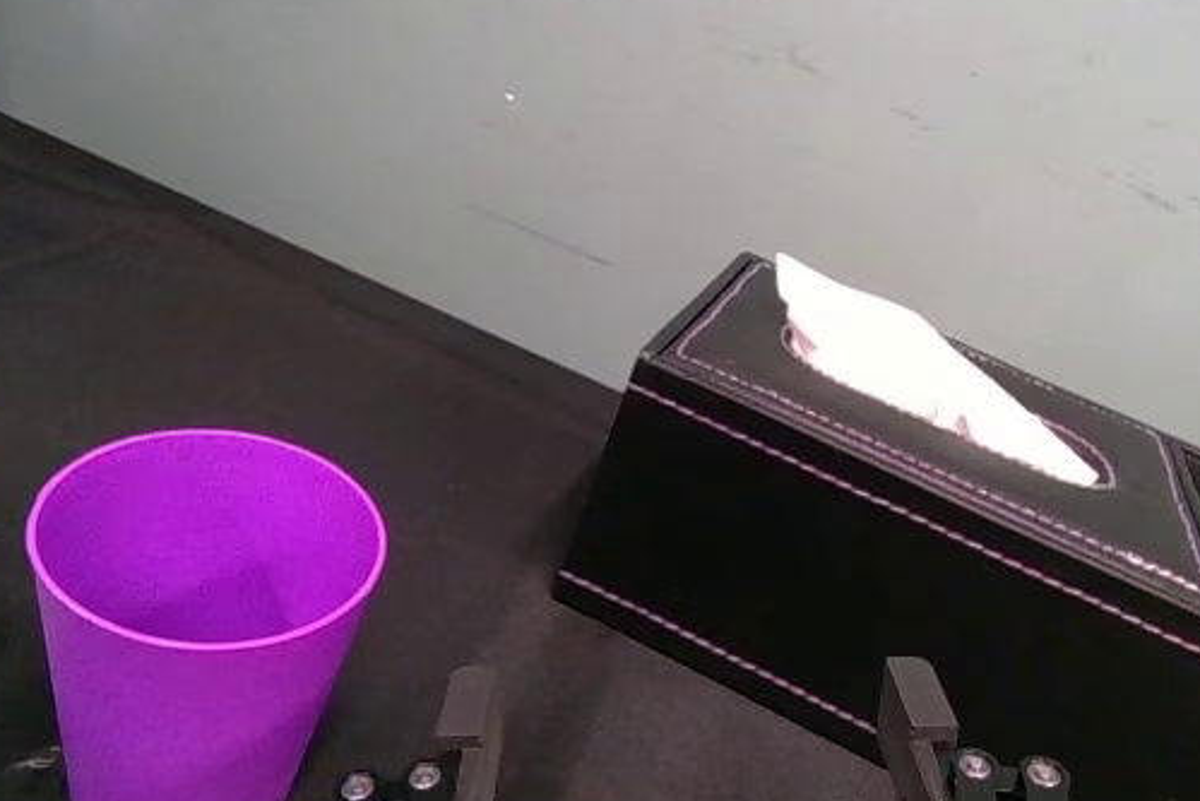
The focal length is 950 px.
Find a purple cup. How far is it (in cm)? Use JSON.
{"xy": [205, 561], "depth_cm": 21.7}
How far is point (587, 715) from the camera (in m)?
0.277
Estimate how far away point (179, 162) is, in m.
0.799
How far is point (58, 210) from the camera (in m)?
0.432
